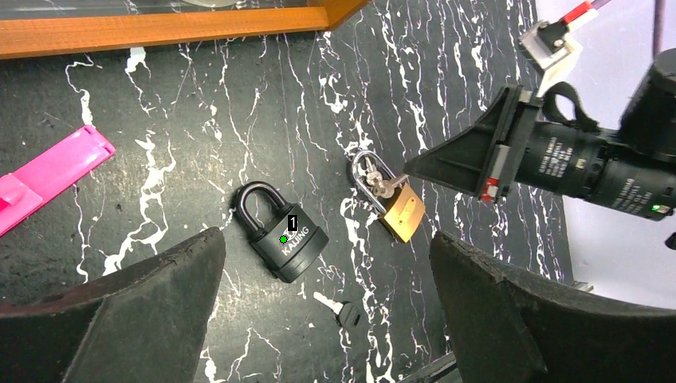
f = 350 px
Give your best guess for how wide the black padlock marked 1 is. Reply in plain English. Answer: Approximately 5.3 centimeters.
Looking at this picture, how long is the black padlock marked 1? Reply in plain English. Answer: Approximately 8.9 centimeters.
